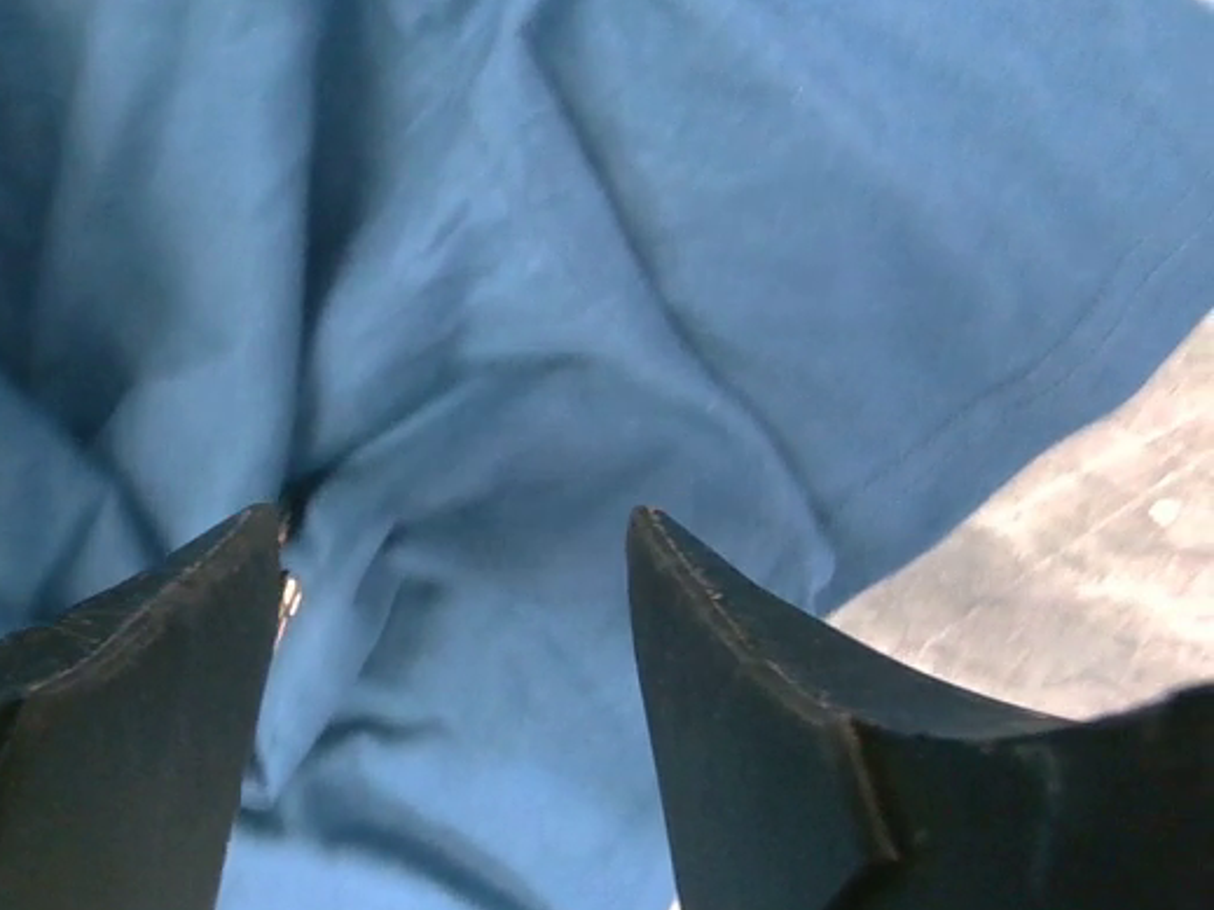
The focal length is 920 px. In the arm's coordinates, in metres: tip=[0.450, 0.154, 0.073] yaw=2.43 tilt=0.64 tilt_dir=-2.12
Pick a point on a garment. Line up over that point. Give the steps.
Garment: at (473, 204)
Going straight down, the gripper lands at: (476, 476)
Error right in the image ≈ 0.000 m
Error up in the image ≈ 0.051 m
Image right, in the arm's axes = (cos(yaw), sin(yaw)) = (cos(2.43), sin(2.43)) = (-0.757, 0.653)
Image up, in the arm's axes = (-sin(yaw), cos(yaw)) = (-0.653, -0.757)
Move = error right × image right + error up × image up = 0.000 × (-0.757, 0.653) + 0.051 × (-0.653, -0.757) = (-0.033, -0.039) m
Target = tip + move = (0.450, 0.154) + (-0.033, -0.039) = (0.417, 0.115) m
Distance to move = √((-0.033)² + (-0.039)²) = 0.051 m
Lined up before the move (within 0.02 m)? 0.051 ≥ 0.02, so no
